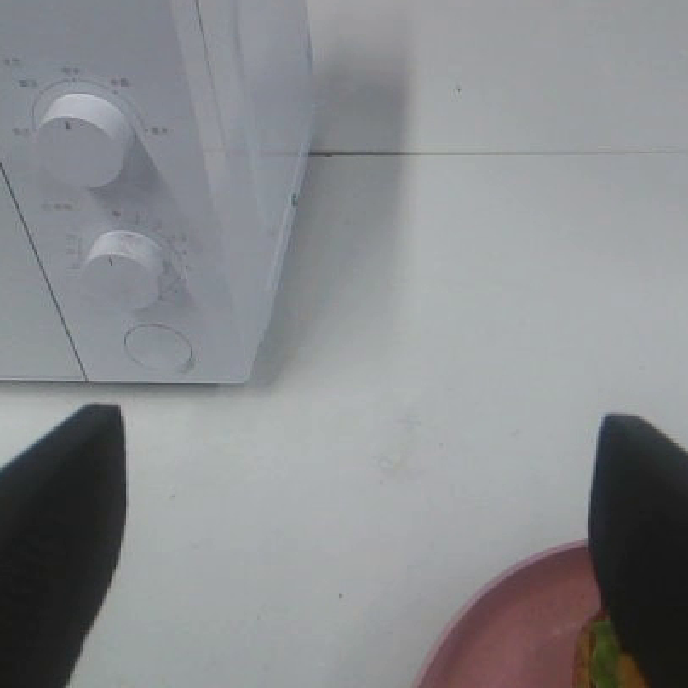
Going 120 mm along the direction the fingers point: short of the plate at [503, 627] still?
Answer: yes
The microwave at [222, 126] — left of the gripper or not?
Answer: yes
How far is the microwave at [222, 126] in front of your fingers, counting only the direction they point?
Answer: around 29.4 cm
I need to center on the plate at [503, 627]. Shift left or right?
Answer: right
